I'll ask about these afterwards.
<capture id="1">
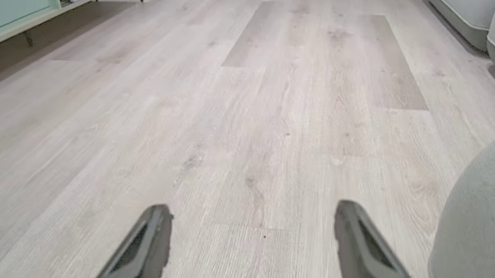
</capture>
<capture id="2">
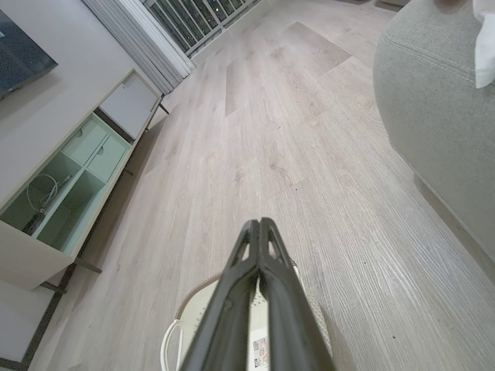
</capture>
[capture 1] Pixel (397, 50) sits 1858 mm from the camera.
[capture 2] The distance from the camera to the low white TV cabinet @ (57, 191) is 1469 mm.
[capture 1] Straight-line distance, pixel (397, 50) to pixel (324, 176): 1089 mm.
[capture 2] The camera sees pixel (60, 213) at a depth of 1665 mm.
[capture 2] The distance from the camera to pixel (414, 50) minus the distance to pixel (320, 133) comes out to -632 mm.
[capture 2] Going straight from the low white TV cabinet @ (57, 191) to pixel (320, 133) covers 1456 mm.
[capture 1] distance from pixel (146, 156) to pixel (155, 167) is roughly 63 mm
